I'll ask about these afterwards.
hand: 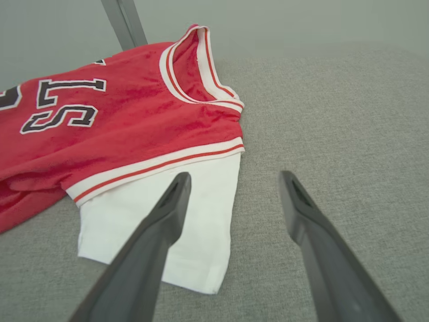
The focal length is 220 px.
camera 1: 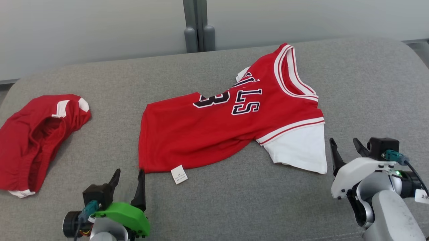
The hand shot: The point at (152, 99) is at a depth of 245 mm.
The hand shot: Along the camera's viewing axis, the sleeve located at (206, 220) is 170 mm out.
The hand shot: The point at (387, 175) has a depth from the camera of 185 mm.
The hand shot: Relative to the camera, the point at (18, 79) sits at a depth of 687 mm.
